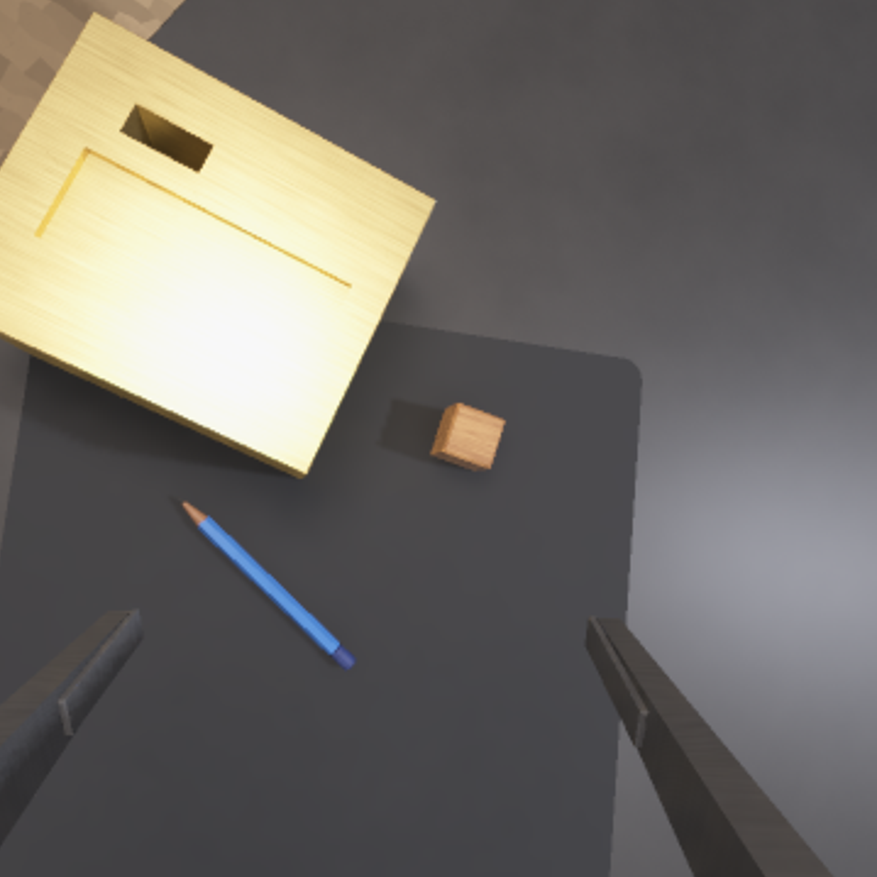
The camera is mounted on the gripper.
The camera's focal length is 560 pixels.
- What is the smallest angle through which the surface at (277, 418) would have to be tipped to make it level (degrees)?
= 0
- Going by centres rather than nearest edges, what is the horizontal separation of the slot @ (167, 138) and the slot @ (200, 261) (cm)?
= 4.7
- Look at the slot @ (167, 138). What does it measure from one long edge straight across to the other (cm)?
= 1.3
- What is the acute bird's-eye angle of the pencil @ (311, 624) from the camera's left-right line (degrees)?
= 44
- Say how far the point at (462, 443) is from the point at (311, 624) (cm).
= 11.6
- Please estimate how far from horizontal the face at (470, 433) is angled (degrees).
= 0
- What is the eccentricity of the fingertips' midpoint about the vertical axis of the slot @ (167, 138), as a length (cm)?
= 17.4
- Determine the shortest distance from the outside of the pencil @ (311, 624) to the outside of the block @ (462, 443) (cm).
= 10.1
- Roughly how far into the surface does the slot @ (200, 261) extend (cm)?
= 0.4
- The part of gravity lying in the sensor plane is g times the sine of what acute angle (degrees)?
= 16
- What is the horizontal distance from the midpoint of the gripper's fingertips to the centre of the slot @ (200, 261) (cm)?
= 12.7
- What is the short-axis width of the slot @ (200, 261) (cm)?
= 3.8
